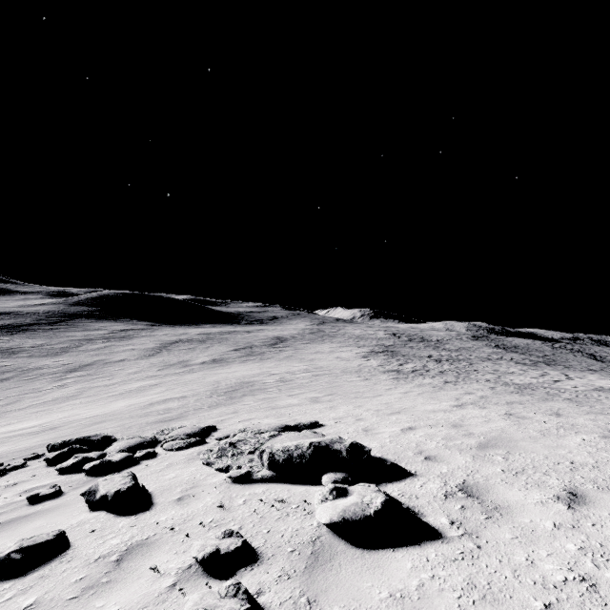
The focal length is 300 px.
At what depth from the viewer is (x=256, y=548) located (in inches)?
129

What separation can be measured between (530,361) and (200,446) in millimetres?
50483

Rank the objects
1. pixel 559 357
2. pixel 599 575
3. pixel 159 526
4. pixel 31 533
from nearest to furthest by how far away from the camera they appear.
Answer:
pixel 599 575
pixel 159 526
pixel 31 533
pixel 559 357

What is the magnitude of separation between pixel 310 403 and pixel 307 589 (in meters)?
11.0

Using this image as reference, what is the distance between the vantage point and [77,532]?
4.18 m

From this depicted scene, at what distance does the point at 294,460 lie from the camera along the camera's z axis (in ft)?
16.7

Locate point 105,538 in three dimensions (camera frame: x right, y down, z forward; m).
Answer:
(-2.55, 2.98, 3.90)

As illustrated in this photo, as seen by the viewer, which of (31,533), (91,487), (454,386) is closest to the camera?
(31,533)

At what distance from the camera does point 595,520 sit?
3074mm

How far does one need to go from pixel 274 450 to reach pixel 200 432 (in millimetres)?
4851

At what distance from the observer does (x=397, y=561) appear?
9.20ft

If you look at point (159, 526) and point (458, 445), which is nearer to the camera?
point (159, 526)

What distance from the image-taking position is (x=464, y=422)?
7879 mm

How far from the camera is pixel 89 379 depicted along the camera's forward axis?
3055 centimetres

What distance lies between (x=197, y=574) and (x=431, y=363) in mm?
34506

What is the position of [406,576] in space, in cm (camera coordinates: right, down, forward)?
(87, 232, 261)

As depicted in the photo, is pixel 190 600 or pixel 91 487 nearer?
pixel 190 600

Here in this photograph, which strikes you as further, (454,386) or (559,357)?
(559,357)

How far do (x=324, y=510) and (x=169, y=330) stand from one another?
245 feet

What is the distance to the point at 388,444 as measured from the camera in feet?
21.2

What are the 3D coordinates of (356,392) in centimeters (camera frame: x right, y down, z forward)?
(269, 451, 1577)

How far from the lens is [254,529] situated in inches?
144

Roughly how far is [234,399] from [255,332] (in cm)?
5500
